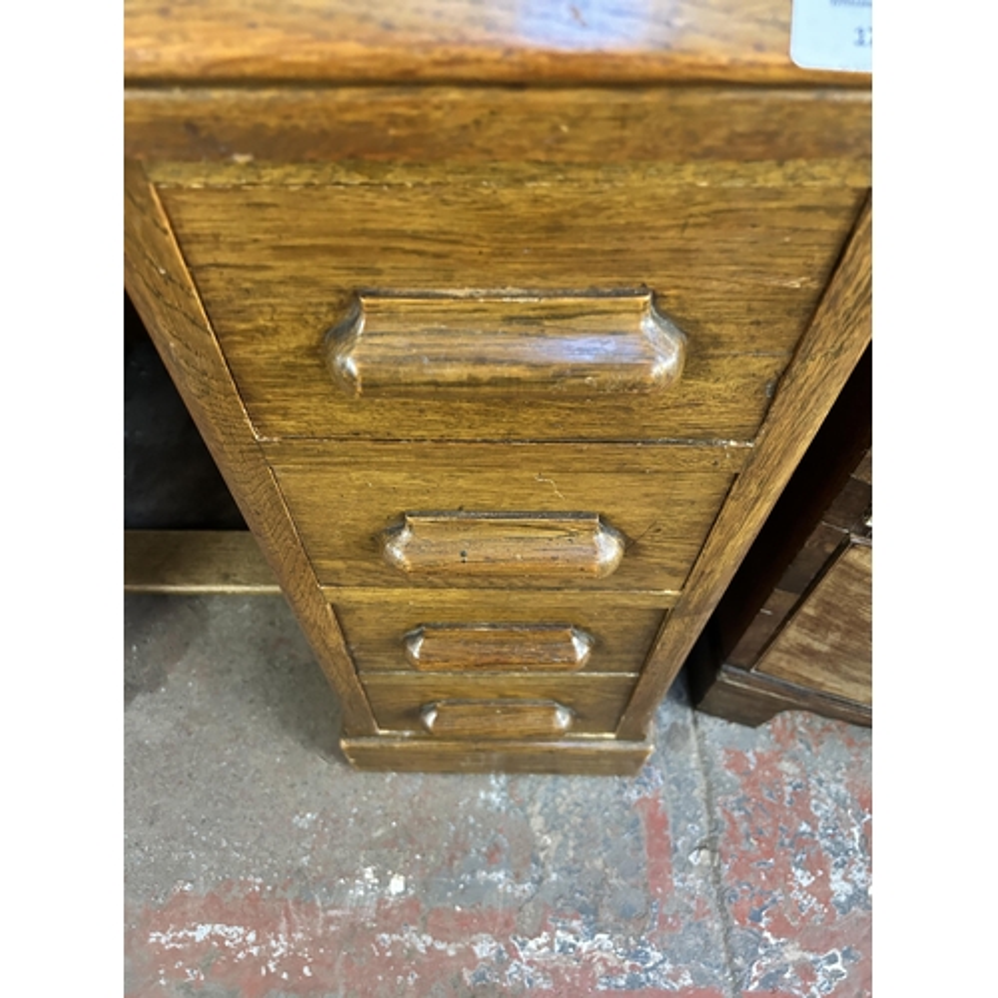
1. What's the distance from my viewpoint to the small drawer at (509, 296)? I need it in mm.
Estimated at 664 millimeters.
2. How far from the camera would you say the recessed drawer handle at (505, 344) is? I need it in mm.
Close to 668 millimeters.
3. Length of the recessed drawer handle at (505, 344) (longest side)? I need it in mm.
I'd put the recessed drawer handle at (505, 344) at 176 millimeters.
